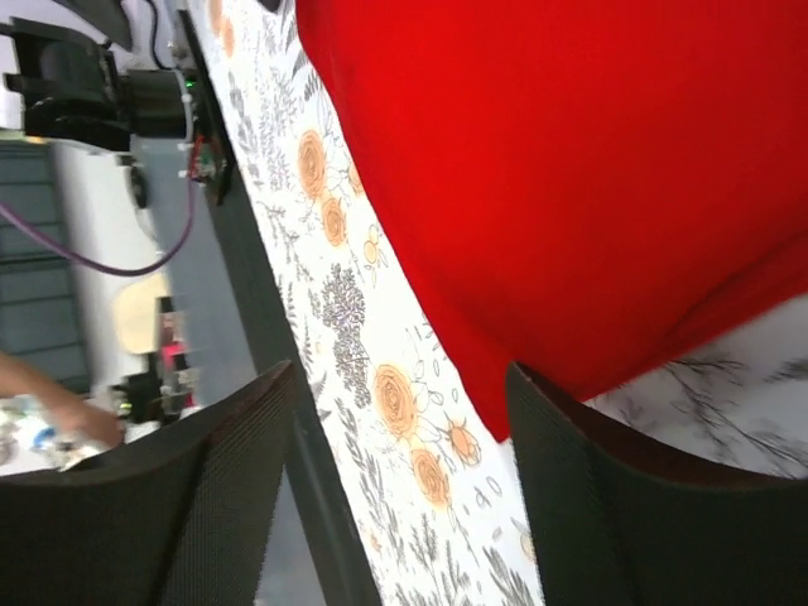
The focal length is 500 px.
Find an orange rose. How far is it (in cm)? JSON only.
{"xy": [392, 385], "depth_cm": 25.7}
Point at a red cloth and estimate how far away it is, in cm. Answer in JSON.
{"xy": [582, 167], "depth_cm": 12.4}
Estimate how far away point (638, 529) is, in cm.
6.5
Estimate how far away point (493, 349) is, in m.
0.17
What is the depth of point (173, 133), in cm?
46.3
